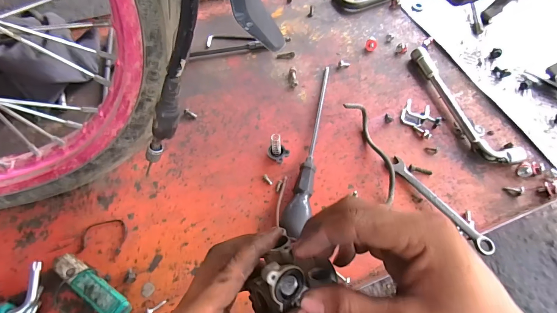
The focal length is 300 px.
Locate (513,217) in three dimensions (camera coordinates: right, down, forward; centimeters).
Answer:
(29.9, 7.7, 38.6)

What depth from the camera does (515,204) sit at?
1.308ft

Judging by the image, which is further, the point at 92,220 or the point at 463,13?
the point at 463,13

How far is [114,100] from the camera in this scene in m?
0.31

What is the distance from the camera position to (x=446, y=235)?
16.0 cm

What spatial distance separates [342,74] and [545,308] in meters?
0.75

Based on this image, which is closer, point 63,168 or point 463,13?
point 63,168

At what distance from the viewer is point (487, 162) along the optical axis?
1.390ft

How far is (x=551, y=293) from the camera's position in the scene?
0.73 meters

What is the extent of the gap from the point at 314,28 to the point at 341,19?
0.06 metres

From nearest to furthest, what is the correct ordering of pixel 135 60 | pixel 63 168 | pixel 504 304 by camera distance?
pixel 504 304 → pixel 135 60 → pixel 63 168

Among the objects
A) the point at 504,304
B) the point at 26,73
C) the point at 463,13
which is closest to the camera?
the point at 504,304

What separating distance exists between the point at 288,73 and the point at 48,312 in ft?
1.47

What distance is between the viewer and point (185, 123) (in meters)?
0.46

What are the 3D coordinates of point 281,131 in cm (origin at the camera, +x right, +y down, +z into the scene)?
(0.5, -3.7, 45.4)

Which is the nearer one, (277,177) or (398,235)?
(398,235)

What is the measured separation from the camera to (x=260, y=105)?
47.5 centimetres

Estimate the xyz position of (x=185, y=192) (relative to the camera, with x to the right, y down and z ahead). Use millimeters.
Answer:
(-124, 48, 402)

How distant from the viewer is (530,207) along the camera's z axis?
1.295 feet

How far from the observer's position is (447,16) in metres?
0.58

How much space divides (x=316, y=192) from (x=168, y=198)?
0.643 feet

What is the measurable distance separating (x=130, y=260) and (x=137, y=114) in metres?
0.17

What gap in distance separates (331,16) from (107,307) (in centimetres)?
58.1
